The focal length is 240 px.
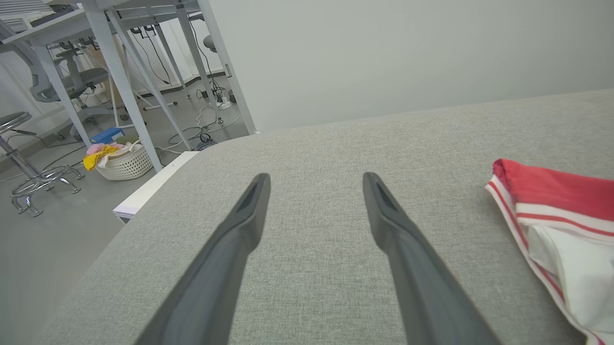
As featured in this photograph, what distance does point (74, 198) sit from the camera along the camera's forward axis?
1.249m

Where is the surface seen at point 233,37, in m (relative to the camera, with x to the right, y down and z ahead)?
(-0.185, -0.329, 0.593)

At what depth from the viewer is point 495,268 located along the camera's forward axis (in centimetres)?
16.7

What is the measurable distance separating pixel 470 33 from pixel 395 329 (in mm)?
625

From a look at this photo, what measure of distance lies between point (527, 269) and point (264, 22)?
0.638 meters

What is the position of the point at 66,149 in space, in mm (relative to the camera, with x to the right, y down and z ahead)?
(-2126, -135, 1978)

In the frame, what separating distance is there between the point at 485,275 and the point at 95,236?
1.283 metres

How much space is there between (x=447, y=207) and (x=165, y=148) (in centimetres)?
160.1

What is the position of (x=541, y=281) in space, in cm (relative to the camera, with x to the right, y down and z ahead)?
(16.4, 8.1, 15.3)

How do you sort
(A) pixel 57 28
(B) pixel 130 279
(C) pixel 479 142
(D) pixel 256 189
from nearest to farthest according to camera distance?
1. (D) pixel 256 189
2. (B) pixel 130 279
3. (C) pixel 479 142
4. (A) pixel 57 28

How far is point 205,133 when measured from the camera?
1.502 meters

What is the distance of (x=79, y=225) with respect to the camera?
3.377ft

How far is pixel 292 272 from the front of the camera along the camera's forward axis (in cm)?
20.4

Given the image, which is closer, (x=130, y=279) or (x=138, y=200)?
(x=130, y=279)

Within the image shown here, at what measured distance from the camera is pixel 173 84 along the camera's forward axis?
249.1 cm

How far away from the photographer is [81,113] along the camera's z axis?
85.71 inches

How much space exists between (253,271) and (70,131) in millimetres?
3159

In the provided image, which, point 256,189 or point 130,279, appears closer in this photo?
point 256,189

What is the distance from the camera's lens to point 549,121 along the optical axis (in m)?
0.289

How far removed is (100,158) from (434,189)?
145.9 centimetres

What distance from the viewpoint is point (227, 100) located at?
1.925 m

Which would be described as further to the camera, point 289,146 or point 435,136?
point 289,146

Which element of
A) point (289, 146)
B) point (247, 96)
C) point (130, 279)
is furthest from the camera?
point (247, 96)
